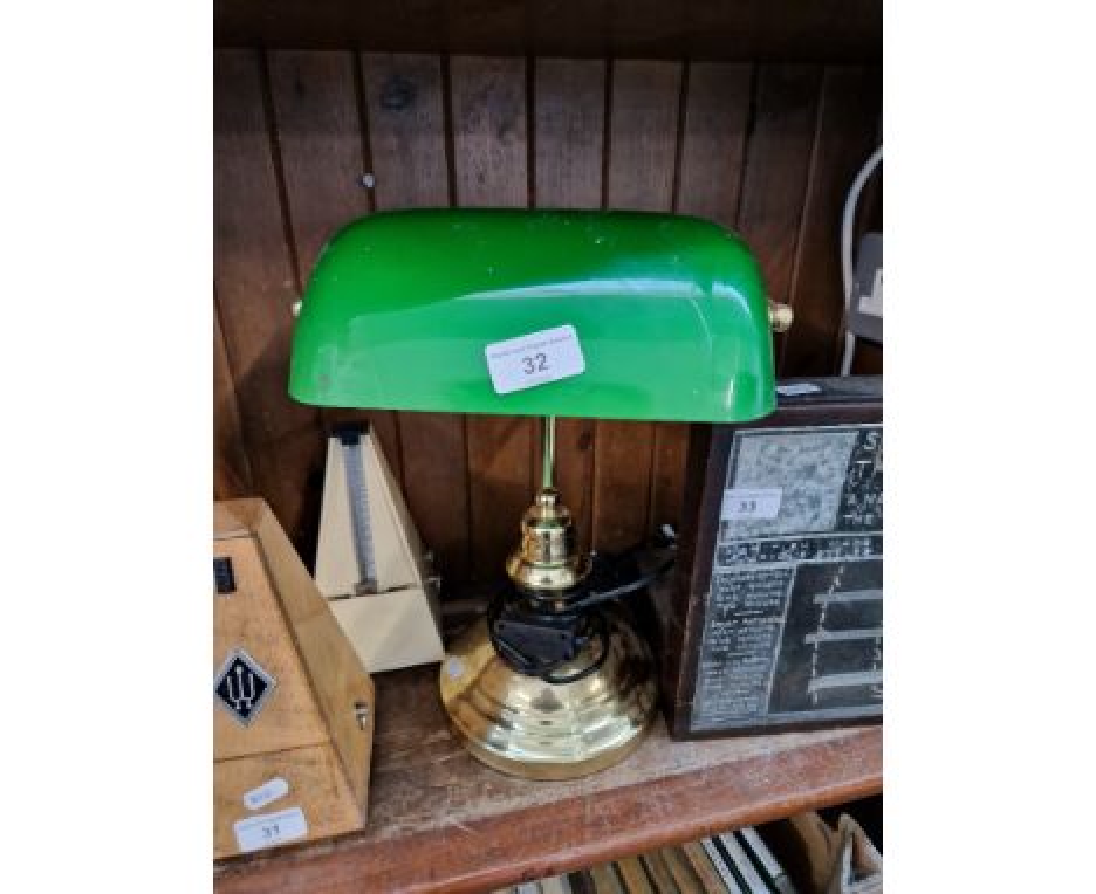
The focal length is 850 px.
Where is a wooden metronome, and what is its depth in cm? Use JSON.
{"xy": [279, 696], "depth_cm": 53.7}
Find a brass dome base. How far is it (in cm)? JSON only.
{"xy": [546, 707], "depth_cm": 63.0}
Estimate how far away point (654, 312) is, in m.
0.41
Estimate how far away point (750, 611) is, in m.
0.62
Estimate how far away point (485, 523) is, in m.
0.81
